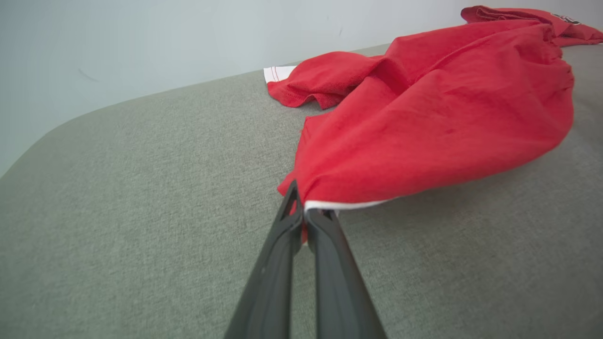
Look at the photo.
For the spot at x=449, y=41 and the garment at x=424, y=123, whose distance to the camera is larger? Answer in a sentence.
Out of the spot at x=449, y=41 and the garment at x=424, y=123, the one further from the camera is the spot at x=449, y=41.
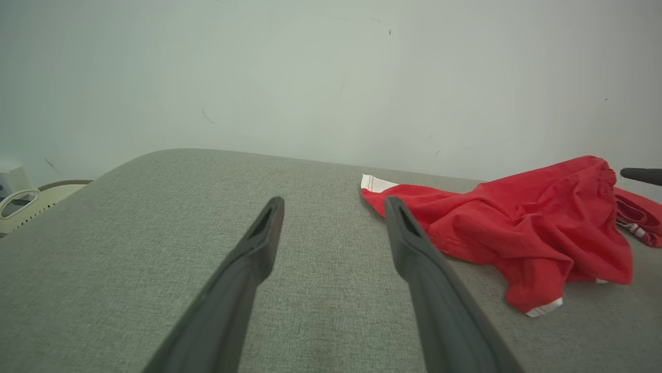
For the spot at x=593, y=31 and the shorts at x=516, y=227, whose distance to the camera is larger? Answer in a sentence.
Out of the spot at x=593, y=31 and the shorts at x=516, y=227, the one further from the camera is the spot at x=593, y=31.
